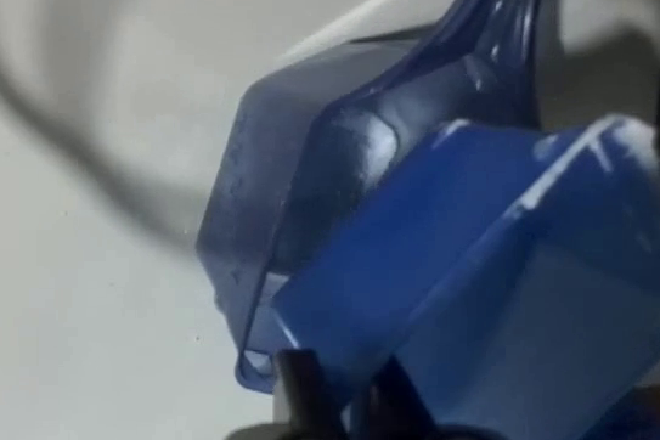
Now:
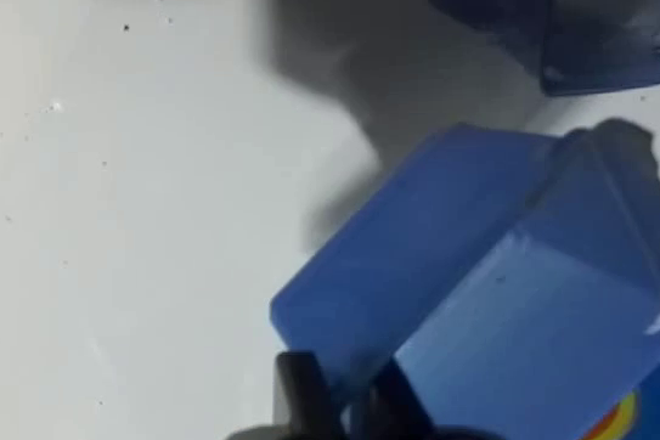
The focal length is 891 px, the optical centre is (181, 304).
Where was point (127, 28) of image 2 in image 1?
out of view
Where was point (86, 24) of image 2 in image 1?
out of view
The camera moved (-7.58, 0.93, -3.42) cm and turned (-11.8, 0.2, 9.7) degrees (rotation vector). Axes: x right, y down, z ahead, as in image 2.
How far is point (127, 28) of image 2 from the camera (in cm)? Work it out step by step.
Same point in image 1: out of view, so can't triangulate
Depth: about 25.3 cm
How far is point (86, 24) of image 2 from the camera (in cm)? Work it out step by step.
Same point in image 1: out of view, so can't triangulate
Depth: about 24.9 cm
